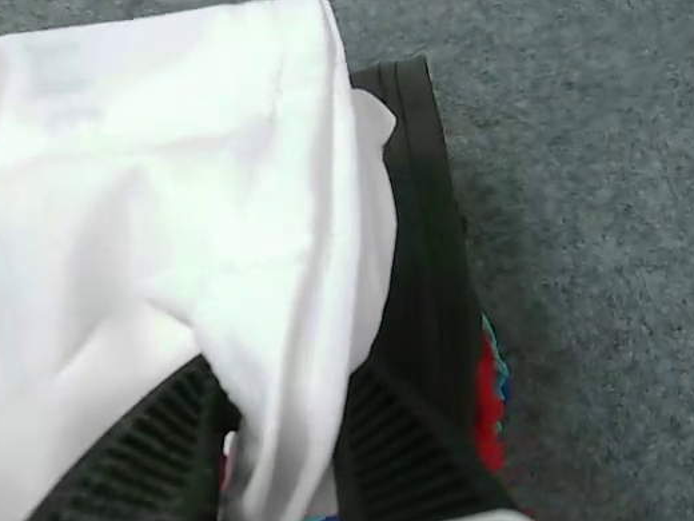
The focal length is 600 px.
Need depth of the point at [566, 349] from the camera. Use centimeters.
29.0 cm from the camera.
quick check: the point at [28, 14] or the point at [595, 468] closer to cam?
The point at [595, 468] is closer to the camera.
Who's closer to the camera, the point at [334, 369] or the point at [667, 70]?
The point at [334, 369], I think.
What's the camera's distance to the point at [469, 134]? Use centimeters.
I'd estimate 32.9 cm.
